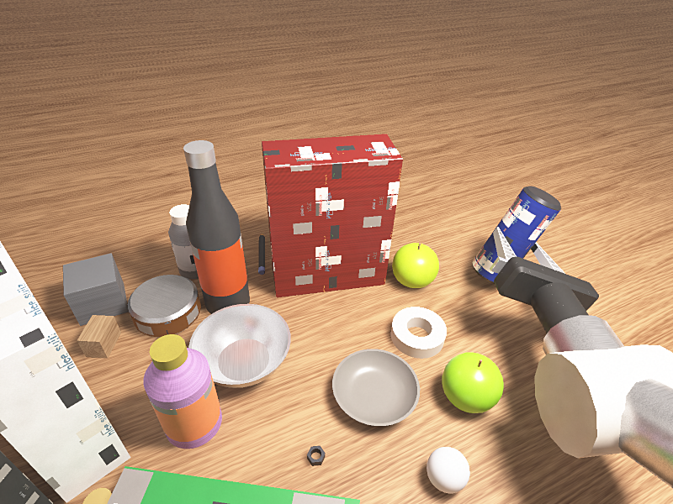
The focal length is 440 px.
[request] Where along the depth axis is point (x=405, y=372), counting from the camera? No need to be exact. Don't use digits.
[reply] Five hundred four millimetres.
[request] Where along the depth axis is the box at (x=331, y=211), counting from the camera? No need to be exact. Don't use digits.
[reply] Five hundred twenty-nine millimetres.
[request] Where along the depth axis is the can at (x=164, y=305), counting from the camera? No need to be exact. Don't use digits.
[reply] Five hundred forty-four millimetres.
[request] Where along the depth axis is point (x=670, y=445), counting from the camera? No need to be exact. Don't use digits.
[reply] Two hundred ninety-six millimetres.
